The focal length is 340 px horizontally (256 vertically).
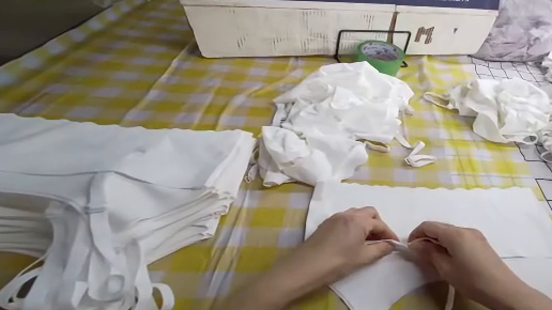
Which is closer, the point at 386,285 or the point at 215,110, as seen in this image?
the point at 386,285

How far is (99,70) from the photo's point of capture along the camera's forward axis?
0.67m

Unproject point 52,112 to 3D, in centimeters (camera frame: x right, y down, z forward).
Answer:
(-28.1, -8.2, 58.4)

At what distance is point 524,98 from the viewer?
44.3 cm

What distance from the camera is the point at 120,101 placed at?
601 millimetres

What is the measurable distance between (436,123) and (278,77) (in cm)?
31.0

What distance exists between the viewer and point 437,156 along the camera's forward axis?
47.0 cm

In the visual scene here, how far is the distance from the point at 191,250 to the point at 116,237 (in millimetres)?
71

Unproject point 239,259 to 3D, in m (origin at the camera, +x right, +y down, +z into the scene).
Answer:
(-0.029, 0.139, 0.390)

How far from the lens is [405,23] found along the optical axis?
23.98 inches

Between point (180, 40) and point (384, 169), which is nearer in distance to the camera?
point (384, 169)

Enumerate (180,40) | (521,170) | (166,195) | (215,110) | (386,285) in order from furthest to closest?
(180,40) > (215,110) > (521,170) > (166,195) > (386,285)

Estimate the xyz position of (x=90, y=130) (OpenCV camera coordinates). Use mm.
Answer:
(-201, -42, 494)

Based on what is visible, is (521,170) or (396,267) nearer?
(396,267)

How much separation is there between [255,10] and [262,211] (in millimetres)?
456

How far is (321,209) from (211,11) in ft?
1.56

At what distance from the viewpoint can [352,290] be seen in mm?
349

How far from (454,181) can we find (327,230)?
0.732ft

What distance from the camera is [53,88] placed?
627 millimetres

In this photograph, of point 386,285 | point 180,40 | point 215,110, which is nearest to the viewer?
point 386,285

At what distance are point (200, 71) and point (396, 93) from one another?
34.9 centimetres

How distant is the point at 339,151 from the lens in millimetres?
457

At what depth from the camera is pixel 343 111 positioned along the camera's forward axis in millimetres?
493
